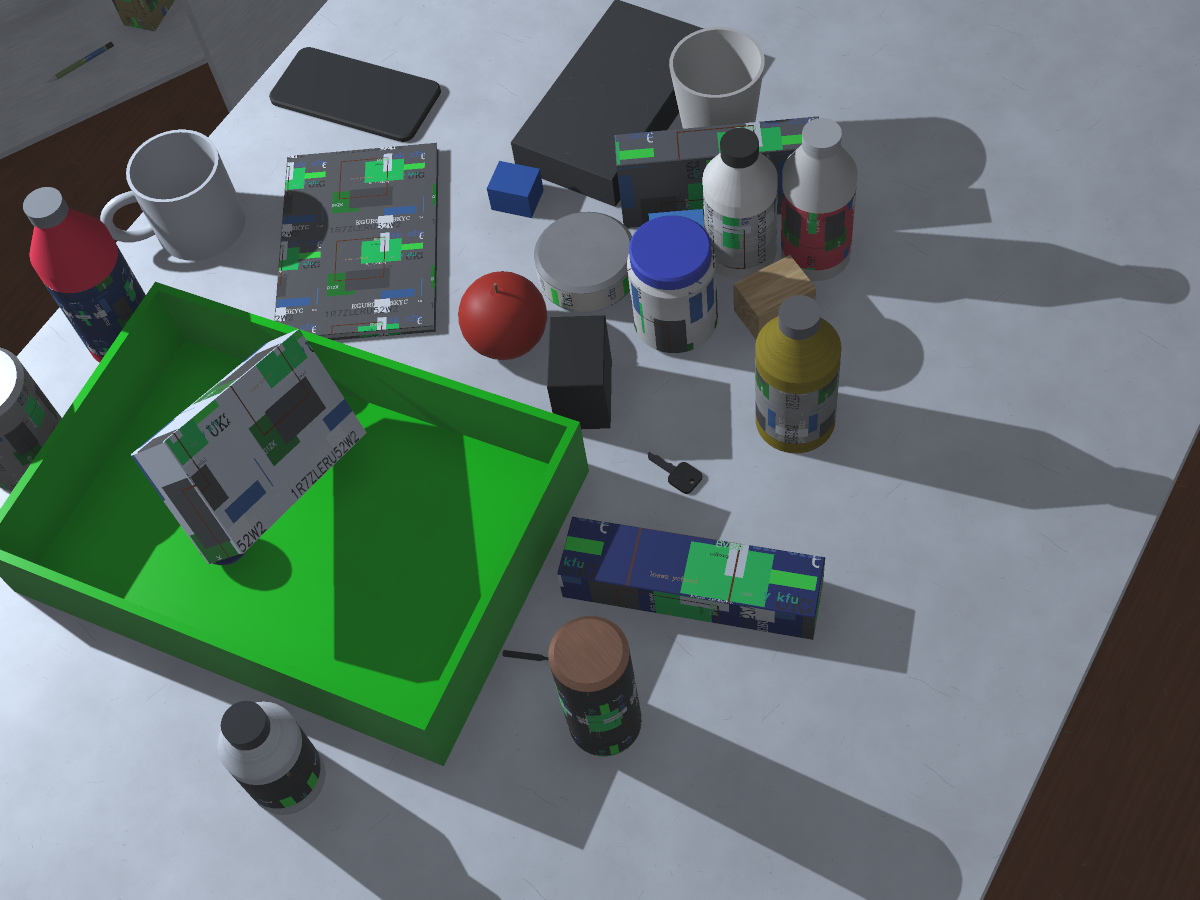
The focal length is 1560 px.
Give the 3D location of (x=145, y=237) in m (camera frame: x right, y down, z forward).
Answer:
(-0.398, -0.186, 1.368)

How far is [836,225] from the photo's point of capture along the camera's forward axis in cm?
124.6

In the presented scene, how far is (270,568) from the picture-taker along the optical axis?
1.21m

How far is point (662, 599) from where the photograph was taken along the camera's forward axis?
1142 millimetres

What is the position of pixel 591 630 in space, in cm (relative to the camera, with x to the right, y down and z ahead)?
(-0.6, 11.8, 101.9)

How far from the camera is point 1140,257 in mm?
1290

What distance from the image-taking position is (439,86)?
1.44m

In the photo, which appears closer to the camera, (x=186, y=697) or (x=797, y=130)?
(x=186, y=697)

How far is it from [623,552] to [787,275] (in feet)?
0.92

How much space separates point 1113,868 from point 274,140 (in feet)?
3.88

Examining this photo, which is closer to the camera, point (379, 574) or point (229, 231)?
point (379, 574)

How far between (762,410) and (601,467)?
13.6 centimetres

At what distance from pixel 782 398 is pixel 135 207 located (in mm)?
1476

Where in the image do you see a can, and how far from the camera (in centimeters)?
(596, 685), 100.2 centimeters

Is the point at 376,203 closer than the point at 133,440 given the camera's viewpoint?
No

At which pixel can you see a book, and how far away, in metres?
(360,242), 1.357 metres

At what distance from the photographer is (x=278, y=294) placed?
1336 millimetres

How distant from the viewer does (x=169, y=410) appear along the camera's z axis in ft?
4.25

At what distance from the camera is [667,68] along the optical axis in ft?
4.56
